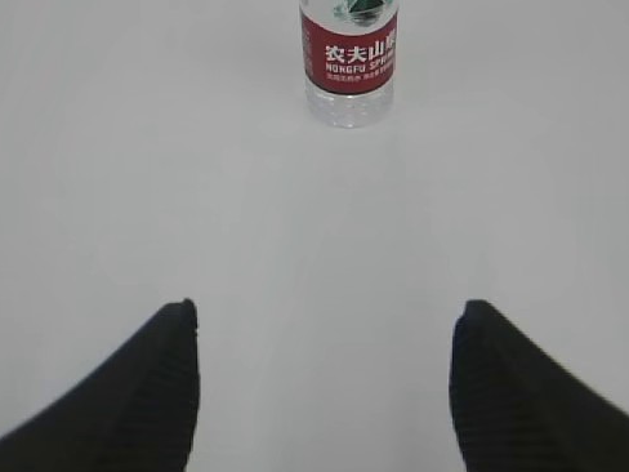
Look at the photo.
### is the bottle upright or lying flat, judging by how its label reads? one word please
upright

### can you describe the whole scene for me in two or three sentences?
a clear plastic bottle with a red label and white chinese writing sits on a plain, pale grey surface, with its top cut off by the upper edge of the photo. two dark gripper fingers reach in from the bottom corners with nothing between them. the rest of the surface looks empty.

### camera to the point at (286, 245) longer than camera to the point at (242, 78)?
no

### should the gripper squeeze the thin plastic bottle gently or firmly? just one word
gently

